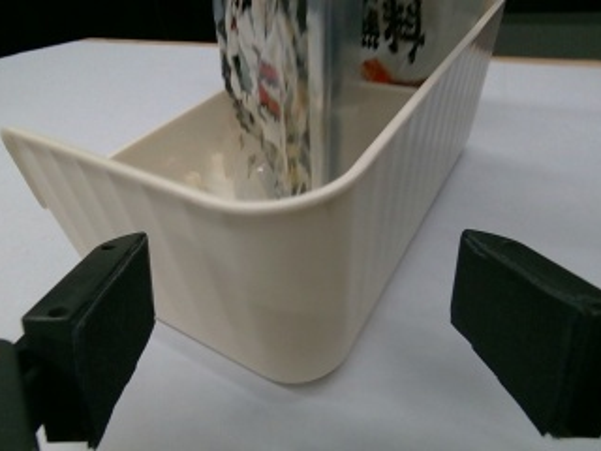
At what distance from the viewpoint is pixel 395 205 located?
14.4cm

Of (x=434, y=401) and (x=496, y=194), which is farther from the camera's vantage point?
(x=496, y=194)

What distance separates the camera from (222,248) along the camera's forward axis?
0.299ft

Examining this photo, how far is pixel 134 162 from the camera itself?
0.669 ft

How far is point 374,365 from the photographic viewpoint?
16.1cm

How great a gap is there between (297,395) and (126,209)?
0.299 feet

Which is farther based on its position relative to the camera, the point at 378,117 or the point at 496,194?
the point at 496,194

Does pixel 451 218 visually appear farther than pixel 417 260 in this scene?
Yes

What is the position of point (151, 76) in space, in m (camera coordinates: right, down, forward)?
(-0.167, -0.167, 0.442)

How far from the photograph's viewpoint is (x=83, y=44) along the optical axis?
590 mm

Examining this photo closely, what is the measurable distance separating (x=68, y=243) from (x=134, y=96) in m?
0.225

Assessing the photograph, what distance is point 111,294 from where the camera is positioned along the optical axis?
2.78 inches

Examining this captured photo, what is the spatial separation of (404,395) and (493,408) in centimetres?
2.9

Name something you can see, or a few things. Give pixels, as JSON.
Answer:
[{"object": "bag", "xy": [273, 93]}]

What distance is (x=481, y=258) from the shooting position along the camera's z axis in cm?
8.8

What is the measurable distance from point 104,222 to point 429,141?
0.129 meters

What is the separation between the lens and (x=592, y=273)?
194 millimetres

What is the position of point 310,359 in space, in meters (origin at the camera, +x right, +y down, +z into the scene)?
(0.003, 0.046, 0.140)
